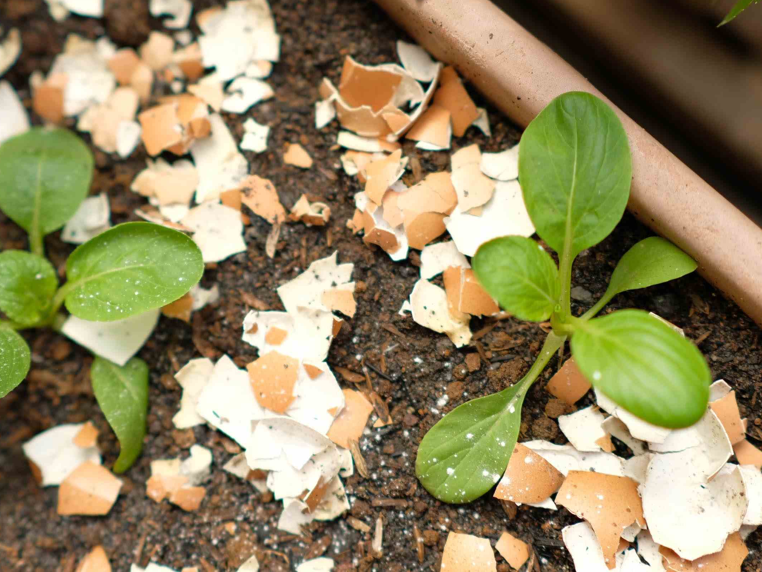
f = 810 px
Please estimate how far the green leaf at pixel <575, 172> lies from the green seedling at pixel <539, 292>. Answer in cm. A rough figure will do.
3
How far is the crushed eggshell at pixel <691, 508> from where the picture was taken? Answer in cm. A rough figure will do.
17
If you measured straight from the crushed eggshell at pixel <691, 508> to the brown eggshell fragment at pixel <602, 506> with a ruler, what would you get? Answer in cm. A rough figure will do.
2
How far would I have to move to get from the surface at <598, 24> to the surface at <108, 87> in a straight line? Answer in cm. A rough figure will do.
13
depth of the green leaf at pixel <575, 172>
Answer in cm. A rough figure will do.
17
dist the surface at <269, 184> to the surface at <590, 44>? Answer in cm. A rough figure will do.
9
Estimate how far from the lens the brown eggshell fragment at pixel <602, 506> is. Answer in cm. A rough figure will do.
17
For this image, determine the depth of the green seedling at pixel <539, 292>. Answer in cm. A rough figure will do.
16
